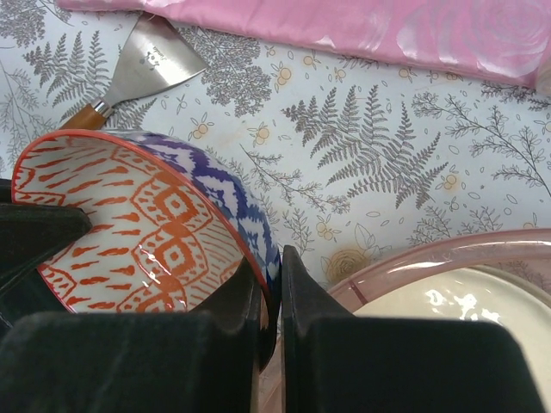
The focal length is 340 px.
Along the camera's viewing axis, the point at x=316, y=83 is 31.7 cm out.
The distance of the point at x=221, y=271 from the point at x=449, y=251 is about 10.9 cm.
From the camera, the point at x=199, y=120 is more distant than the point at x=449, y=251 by 17.6 cm.
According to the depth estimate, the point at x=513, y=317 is 22.5 cm from the camera.
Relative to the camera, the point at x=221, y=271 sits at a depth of 16.9 cm.
